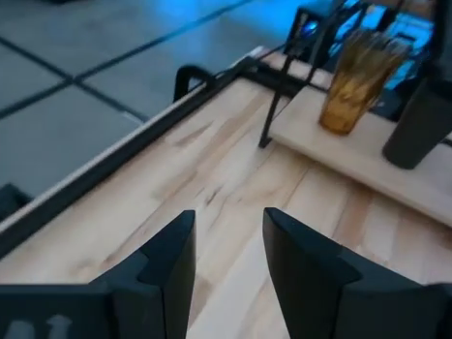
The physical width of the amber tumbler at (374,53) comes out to 3.1 in.
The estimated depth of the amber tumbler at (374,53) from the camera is 18.1 in.
